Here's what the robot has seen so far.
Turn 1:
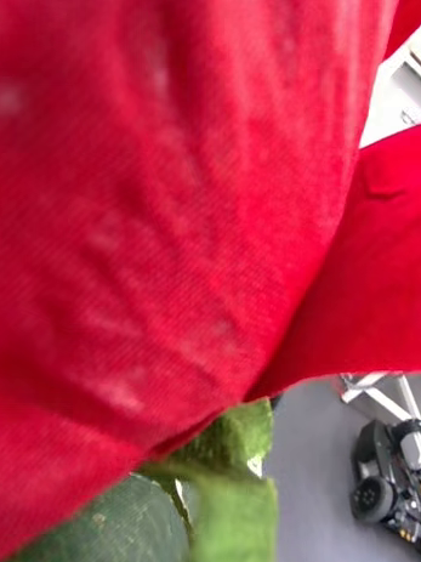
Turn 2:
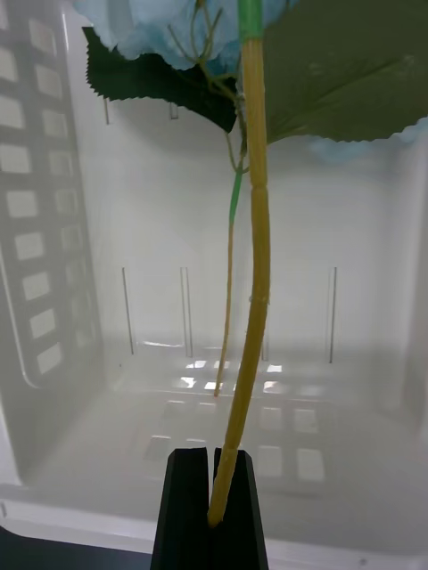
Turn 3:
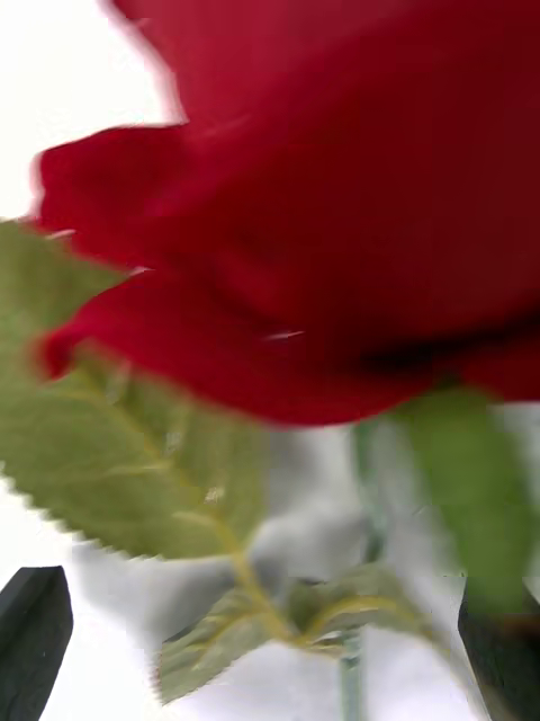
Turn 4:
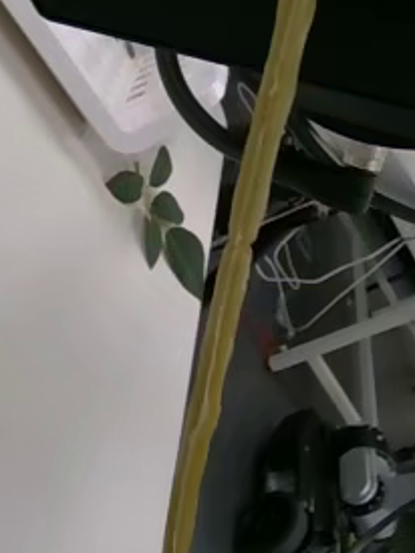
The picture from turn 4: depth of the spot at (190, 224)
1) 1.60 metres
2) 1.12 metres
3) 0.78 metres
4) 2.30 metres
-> 3) 0.78 metres
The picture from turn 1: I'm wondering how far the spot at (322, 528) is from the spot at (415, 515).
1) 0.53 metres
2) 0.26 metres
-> 1) 0.53 metres
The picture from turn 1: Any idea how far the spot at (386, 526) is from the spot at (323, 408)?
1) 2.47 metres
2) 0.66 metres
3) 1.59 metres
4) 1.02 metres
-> 2) 0.66 metres
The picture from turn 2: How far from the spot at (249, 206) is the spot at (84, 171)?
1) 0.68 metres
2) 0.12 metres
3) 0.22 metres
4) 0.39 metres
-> 2) 0.12 metres
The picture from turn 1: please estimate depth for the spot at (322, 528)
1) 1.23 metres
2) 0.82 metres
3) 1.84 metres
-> 3) 1.84 metres
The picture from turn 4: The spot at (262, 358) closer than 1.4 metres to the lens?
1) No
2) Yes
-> 1) No
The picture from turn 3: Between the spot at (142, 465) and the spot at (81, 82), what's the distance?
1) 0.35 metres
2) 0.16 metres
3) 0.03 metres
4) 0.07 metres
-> 4) 0.07 metres
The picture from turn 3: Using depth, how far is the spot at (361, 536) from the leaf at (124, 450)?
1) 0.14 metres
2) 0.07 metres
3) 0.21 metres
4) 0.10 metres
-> 2) 0.07 metres
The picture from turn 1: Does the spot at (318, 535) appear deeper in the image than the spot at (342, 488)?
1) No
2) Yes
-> 1) No
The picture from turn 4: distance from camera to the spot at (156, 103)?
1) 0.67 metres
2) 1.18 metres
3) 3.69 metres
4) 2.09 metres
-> 1) 0.67 metres
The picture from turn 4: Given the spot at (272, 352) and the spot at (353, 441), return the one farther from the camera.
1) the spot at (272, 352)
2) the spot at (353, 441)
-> 1) the spot at (272, 352)
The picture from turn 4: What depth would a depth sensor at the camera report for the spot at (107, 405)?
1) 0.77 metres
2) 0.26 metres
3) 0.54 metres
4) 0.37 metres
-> 3) 0.54 metres
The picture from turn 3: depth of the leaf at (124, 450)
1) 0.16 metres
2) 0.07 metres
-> 2) 0.07 metres
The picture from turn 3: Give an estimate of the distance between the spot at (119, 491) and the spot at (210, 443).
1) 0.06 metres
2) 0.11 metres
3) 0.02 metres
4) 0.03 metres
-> 3) 0.02 metres
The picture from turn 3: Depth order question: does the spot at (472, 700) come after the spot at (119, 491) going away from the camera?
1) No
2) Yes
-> 2) Yes
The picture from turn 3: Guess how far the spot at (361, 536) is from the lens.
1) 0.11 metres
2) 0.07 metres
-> 1) 0.11 metres
